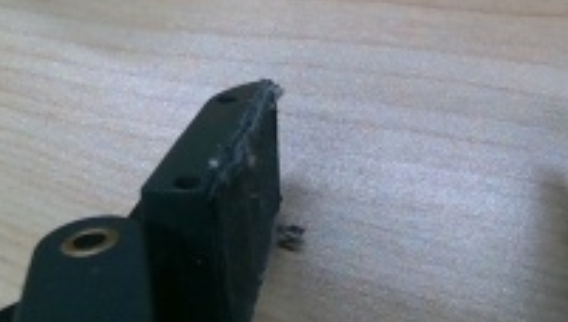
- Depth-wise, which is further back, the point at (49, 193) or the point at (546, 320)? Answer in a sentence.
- Between the point at (49, 193) and the point at (546, 320), the more distant from the lens is the point at (49, 193).
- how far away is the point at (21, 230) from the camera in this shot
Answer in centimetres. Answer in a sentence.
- Seen from the camera, the point at (21, 230) lies at a depth of 11.5 centimeters.
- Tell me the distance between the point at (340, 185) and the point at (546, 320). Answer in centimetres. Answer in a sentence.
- The point at (546, 320) lies at a distance from the point at (340, 185) of about 4.1 centimeters.
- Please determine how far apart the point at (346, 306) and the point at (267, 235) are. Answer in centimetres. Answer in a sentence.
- The point at (267, 235) lies at a distance from the point at (346, 306) of about 2.3 centimeters.
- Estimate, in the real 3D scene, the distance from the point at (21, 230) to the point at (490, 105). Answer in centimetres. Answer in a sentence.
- As the crow flies, the point at (21, 230) to the point at (490, 105) is 8.6 centimeters.
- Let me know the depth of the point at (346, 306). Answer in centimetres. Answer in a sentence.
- By my estimate, the point at (346, 306) is 10.1 centimeters from the camera.
